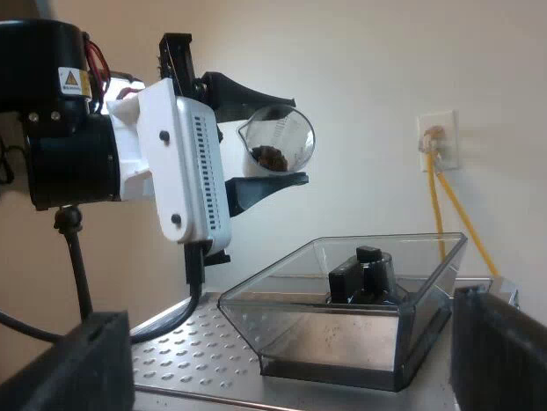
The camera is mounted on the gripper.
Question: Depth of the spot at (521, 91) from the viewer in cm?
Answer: 100.3 cm

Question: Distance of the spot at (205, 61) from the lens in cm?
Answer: 132.7 cm

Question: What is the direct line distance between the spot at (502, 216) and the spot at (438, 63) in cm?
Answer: 32.3 cm

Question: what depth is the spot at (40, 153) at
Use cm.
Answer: 33.7 cm

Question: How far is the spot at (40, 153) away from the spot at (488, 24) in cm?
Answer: 91.6 cm

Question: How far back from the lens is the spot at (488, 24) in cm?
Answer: 100.8 cm

